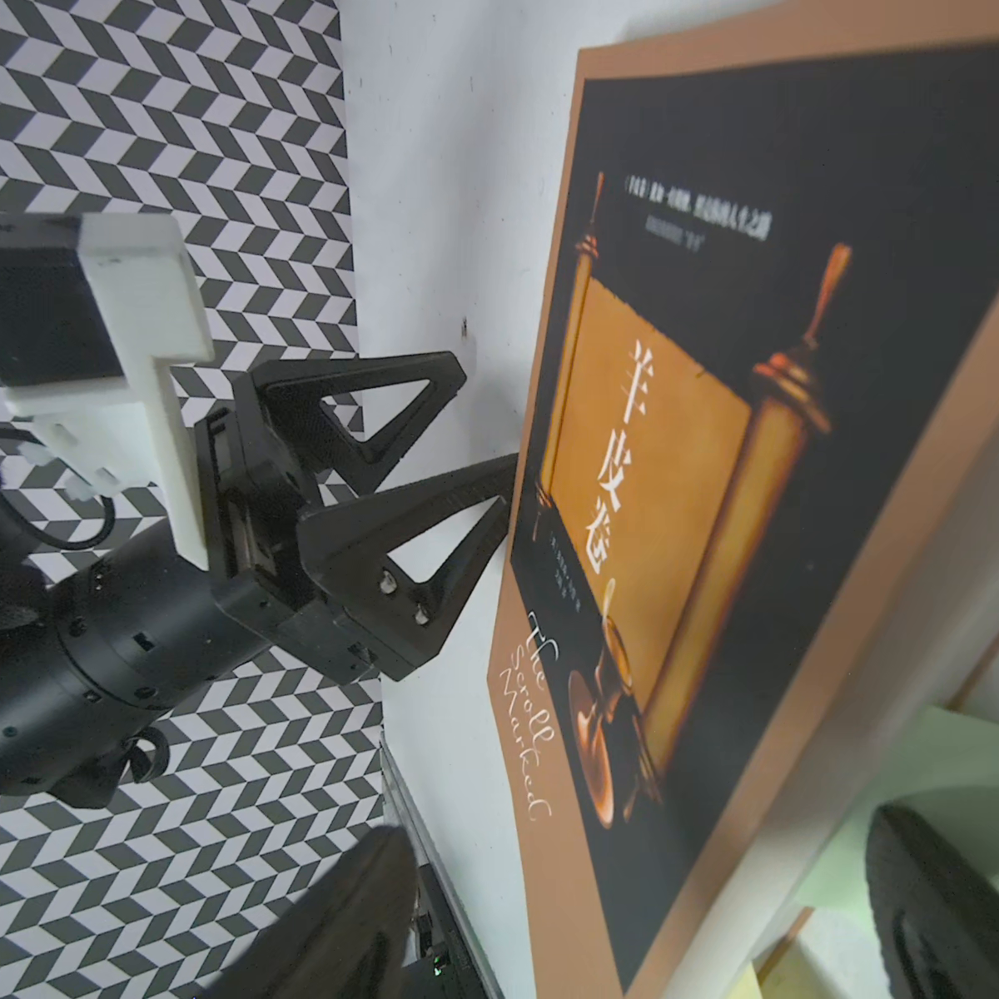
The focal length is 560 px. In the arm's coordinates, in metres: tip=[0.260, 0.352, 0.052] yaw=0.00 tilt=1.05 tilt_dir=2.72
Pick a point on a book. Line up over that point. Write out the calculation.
Book: pixel (757, 432)
Going straight down, the gripper lands at: (582, 831)
Error right in the picture ~ 0.017 m
Error up in the picture ~ 0.063 m
Picture right, in the arm's axes = (cos(yaw), sin(yaw)) = (cos(0.00), sin(0.00)) = (1.000, 0.000)
Picture up, in the arm's axes = (-sin(yaw), cos(yaw)) = (0.000, 1.000)
Move = error right * picture right + error up * picture up = 0.017 * (1.000, 0.000) + 0.063 * (0.000, 1.000) = (0.017, 0.063) m
Goal = tip + move = (0.260, 0.352) + (0.017, 0.063) = (0.277, 0.415) m
Distance to move = sqrt(0.017**2 + 0.063**2) = 0.065 m
Lined up already (within 0.02 m)? 0.065 >= 0.02, so no
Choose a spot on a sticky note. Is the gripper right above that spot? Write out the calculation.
Sticky note: pixel (972, 779)
Going straight down, the gripper lands at: (582, 831)
Error right in the picture ~ 0.040 m
Error up in the picture ~ 0.016 m
Picture right, in the arm's axes = (cos(yaw), sin(yaw)) = (cos(0.00), sin(0.00)) = (1.000, 0.000)
Picture up, in the arm's axes = (-sin(yaw), cos(yaw)) = (0.000, 1.000)
Move = error right * picture right + error up * picture up = 0.040 * (1.000, 0.000) + 0.016 * (0.000, 1.000) = (0.040, 0.016) m
Goal = tip + move = (0.260, 0.352) + (0.040, 0.016) = (0.300, 0.368) m
Distance to move = sqrt(0.040**2 + 0.016**2) = 0.043 m
Lined up (within 0.02 m)? 0.043 >= 0.02, so no
